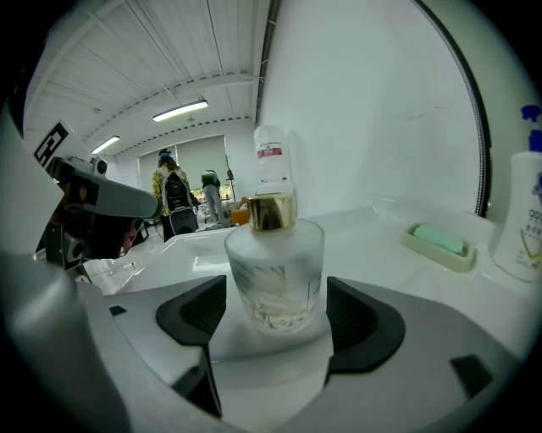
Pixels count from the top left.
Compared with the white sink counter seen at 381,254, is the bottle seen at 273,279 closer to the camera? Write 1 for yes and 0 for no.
1

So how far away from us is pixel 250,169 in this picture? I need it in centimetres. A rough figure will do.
387 centimetres

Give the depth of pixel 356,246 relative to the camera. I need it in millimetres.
193 millimetres

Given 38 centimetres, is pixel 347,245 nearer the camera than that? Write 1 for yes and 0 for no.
1

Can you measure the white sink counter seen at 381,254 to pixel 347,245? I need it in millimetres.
57 millimetres

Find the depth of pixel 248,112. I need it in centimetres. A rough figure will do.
323 centimetres

